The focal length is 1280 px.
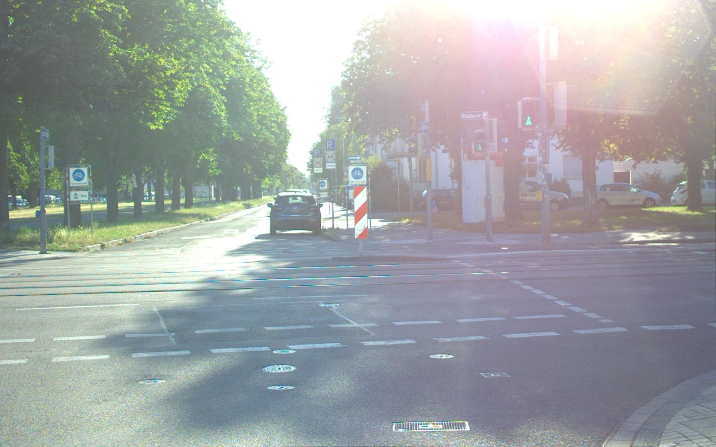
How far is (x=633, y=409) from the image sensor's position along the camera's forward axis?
28.8 feet

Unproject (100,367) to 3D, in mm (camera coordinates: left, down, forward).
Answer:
(2168, 1258, 10875)

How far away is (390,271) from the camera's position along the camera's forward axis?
2082 cm

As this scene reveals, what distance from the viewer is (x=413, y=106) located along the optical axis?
46157 millimetres

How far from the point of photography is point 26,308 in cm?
1585

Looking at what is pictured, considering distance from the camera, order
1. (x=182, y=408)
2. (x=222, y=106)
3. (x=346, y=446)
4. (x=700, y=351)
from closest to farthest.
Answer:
(x=346, y=446) < (x=182, y=408) < (x=700, y=351) < (x=222, y=106)

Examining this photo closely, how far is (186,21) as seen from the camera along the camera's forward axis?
1907 inches

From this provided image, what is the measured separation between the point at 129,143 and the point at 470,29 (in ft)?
77.5

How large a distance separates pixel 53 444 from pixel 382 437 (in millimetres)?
2004

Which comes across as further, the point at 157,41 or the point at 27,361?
the point at 157,41

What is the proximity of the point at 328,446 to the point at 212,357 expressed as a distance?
3.90m

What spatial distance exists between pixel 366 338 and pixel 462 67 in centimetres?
2509

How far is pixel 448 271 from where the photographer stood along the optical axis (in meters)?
20.4

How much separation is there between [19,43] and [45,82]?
643 cm

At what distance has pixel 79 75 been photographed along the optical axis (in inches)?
1527

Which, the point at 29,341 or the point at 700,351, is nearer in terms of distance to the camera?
the point at 700,351

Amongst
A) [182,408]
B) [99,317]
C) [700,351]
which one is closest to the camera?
[182,408]

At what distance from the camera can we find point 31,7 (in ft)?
133

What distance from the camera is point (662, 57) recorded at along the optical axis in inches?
1506

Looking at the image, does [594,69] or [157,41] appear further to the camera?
[157,41]

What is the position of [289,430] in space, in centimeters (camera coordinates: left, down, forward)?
(43, 135, 818)

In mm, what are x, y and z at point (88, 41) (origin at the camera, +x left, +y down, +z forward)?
(7827, -5155, 37381)

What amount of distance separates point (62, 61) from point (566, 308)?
23929 millimetres
